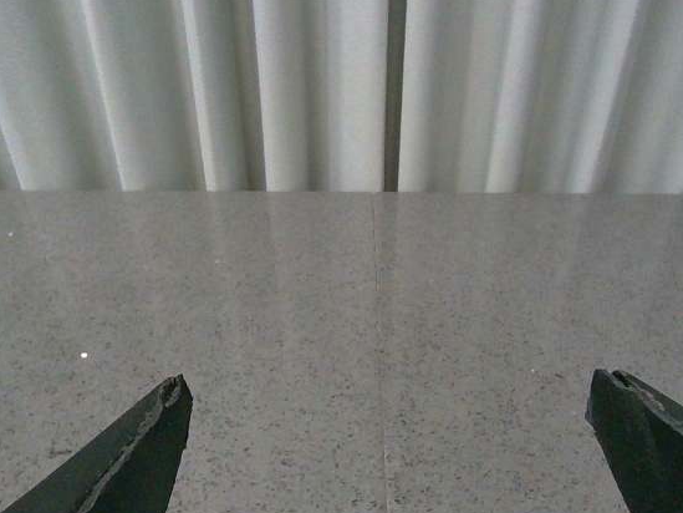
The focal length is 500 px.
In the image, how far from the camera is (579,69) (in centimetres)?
61.5

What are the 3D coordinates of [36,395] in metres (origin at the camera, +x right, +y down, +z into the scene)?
(-0.205, 0.093, 0.324)

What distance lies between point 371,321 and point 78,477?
0.339m

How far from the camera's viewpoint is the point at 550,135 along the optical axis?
0.655 m

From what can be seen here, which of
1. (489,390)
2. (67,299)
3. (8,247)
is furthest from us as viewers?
(8,247)

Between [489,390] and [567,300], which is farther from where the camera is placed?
[567,300]

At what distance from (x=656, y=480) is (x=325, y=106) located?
610 millimetres

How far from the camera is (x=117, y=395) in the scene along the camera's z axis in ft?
1.065

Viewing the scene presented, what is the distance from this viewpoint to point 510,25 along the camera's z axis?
22.78 inches

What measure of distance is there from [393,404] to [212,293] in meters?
0.198

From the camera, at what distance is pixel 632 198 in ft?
2.115

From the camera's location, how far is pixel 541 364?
35.7 centimetres

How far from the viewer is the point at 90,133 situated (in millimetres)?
662

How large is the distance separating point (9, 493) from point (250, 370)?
0.505 ft

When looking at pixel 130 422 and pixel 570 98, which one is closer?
pixel 130 422

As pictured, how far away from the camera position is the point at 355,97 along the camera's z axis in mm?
622

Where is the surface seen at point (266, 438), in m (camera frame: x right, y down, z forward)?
(-0.045, 0.110, 0.294)

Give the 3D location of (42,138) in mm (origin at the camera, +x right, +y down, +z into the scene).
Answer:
(-386, -152, 637)

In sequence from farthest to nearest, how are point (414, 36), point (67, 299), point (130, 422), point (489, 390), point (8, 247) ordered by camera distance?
point (414, 36)
point (8, 247)
point (67, 299)
point (489, 390)
point (130, 422)

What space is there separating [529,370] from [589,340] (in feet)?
0.222

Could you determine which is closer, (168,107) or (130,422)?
(130,422)

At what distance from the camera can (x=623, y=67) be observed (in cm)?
59.5

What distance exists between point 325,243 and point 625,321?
285 mm
